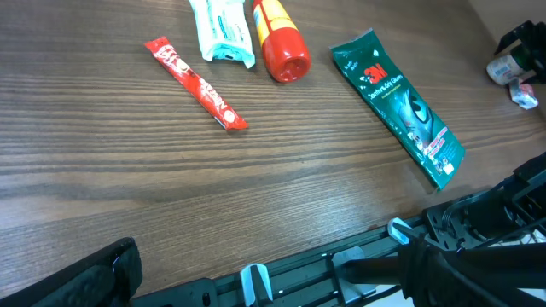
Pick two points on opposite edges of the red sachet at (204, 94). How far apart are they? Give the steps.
Actual size ≈ 14.8 cm
Opposite edges: (153, 40), (237, 129)
Size in the image = √((237 − 153)² + (129 − 40)²) = 122 px
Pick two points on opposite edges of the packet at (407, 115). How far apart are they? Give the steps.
Actual size ≈ 28.7 cm
Opposite edges: (350, 41), (453, 175)
Size in the image = √((453 − 350)² + (175 − 41)²) = 169 px
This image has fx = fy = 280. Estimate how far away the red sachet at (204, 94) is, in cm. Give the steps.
Distance = focal length × actual size / size in the image = 280 × 14.8 / 122 = 34.0 cm
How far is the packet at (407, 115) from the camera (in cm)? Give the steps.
Distance = focal length × actual size / size in the image = 280 × 28.7 / 169 = 47.6 cm
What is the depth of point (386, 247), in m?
0.34
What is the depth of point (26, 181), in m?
0.24
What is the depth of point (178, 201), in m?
0.29
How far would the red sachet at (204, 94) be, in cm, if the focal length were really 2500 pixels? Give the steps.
Distance = focal length × actual size / size in the image = 2500 × 14.8 / 122 = 303.3 cm
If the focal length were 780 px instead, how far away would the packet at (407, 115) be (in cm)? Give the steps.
Distance = focal length × actual size / size in the image = 780 × 28.7 / 169 = 132.5 cm
